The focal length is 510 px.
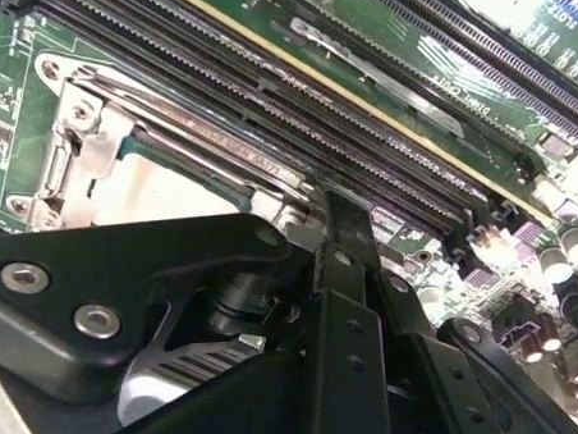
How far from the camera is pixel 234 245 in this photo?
104 millimetres

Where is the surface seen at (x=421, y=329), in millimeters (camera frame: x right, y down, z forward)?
(29, 25, 108)

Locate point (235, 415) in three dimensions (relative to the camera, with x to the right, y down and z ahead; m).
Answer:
(-0.007, 0.028, 0.070)

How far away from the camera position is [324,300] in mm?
94

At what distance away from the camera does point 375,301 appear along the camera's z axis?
11.6 centimetres

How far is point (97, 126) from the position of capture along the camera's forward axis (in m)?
0.152

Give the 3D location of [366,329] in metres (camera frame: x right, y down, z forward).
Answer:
(0.014, 0.020, 0.090)

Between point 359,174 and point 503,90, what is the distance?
4.5 centimetres

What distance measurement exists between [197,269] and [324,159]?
2.68 inches

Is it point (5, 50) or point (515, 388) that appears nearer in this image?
point (515, 388)

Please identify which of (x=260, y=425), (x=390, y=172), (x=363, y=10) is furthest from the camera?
(x=390, y=172)

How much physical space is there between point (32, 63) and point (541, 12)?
0.137 m

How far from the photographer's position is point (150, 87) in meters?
0.147

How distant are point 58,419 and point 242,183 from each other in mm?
100

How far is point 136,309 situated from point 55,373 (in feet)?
0.046

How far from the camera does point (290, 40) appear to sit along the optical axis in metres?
0.132

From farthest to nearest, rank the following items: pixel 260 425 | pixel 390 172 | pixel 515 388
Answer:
pixel 390 172 > pixel 515 388 > pixel 260 425

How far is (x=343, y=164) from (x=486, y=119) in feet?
0.135

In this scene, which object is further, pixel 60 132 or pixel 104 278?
pixel 60 132

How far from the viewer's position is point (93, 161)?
0.157m

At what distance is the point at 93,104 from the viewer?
0.148 metres

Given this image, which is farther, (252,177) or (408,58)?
(252,177)

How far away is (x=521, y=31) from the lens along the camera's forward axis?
0.125 m
